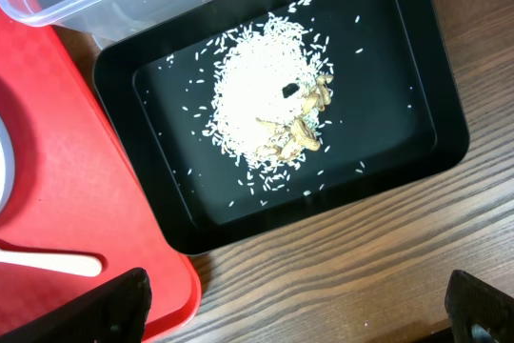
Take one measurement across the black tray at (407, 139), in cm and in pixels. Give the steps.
Real size ~ 27.0 cm
Edges: (127, 154), (443, 46)
Size in the image = sqrt((443 - 127)**2 + (154 - 46)**2) = 334 px
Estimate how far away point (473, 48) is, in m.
0.27
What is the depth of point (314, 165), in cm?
28.9
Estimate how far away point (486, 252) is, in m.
0.30
